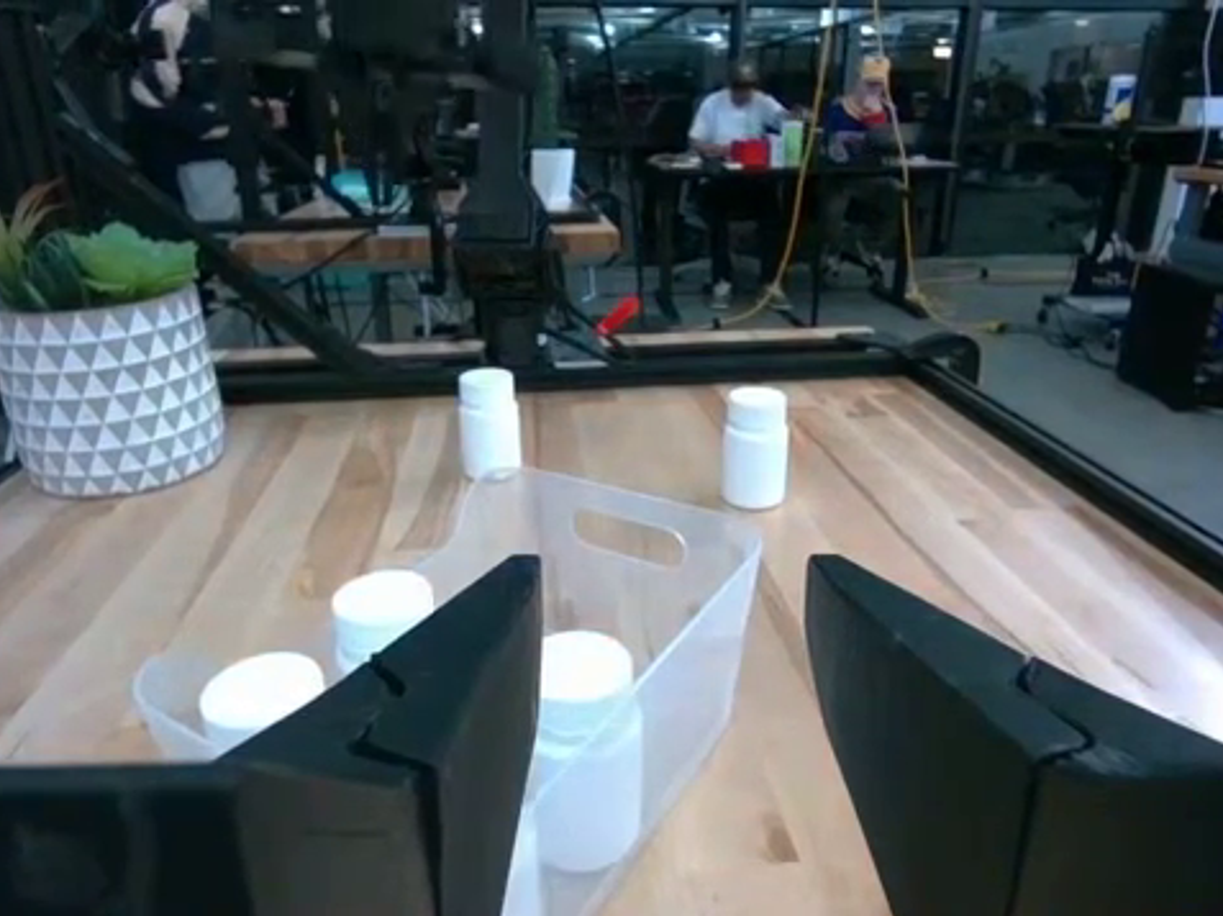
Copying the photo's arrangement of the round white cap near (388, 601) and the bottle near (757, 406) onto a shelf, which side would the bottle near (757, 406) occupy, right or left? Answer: right
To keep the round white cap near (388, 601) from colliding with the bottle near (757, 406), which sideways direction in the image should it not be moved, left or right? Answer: right
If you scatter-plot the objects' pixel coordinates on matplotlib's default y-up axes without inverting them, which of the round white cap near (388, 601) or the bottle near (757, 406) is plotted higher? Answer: the round white cap
